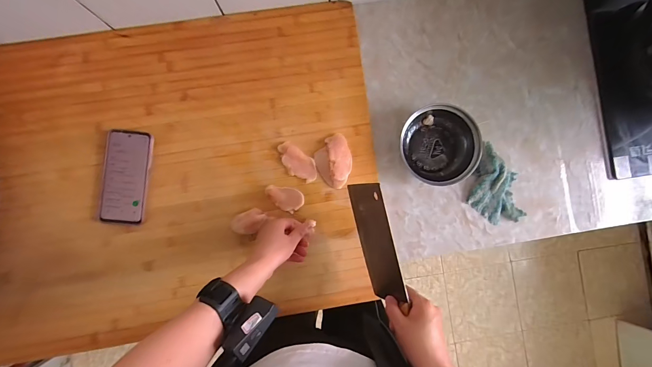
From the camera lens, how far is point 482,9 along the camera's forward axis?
598mm

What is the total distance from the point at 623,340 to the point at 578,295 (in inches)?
25.73

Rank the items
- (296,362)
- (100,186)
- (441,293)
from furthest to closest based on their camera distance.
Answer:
(441,293) > (100,186) > (296,362)

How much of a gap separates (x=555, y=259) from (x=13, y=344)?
1802 mm

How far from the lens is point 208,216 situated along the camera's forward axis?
55.4 cm

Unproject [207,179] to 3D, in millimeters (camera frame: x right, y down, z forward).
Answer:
(-215, -7, 553)

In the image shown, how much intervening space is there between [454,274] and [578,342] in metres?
0.742

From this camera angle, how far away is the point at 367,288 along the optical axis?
0.562 meters

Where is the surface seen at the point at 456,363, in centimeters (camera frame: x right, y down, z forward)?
(58.4, 80.5, 136.7)

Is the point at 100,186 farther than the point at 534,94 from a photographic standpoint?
No

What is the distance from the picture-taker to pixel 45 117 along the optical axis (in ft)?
1.815

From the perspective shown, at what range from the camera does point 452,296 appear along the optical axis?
4.441 ft

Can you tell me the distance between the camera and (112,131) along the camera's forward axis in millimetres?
537

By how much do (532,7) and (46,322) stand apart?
106.0cm

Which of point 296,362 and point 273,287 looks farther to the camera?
point 273,287

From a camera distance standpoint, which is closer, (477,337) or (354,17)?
(354,17)

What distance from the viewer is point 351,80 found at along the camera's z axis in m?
0.566

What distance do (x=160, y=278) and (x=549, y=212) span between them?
74.8 centimetres

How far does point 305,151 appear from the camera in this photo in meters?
0.554

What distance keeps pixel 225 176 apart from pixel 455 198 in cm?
43.6

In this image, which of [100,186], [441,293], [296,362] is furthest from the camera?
[441,293]

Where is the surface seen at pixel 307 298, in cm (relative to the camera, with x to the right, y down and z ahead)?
(-3.4, 21.3, 56.2)

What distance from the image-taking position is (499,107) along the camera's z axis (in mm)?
596
